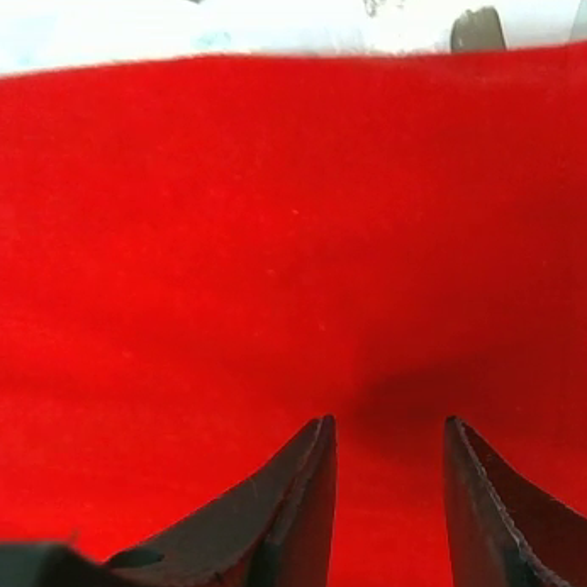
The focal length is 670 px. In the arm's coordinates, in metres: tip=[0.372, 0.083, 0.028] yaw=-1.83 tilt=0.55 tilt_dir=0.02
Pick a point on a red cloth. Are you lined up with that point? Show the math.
Red cloth: at (114, 275)
Spot straight below the gripper: (397, 410)
Error right in the image ≈ -0.068 m
Error up in the image ≈ 0.032 m
Image right, in the arm's axes = (cos(yaw), sin(yaw)) = (cos(-1.83), sin(-1.83)) = (-0.256, -0.967)
Image up, in the arm's axes = (-sin(yaw), cos(yaw)) = (0.967, -0.256)
Move = error right × image right + error up × image up = -0.068 × (-0.256, -0.967) + 0.032 × (0.967, -0.256) = (0.048, 0.058) m
Target = tip + move = (0.372, 0.083) + (0.048, 0.058) = (0.420, 0.141) m
Length of the move = √(0.048² + 0.058²) = 0.075 m
Lined up (within 0.02 m)? 0.075 ≥ 0.02, so no
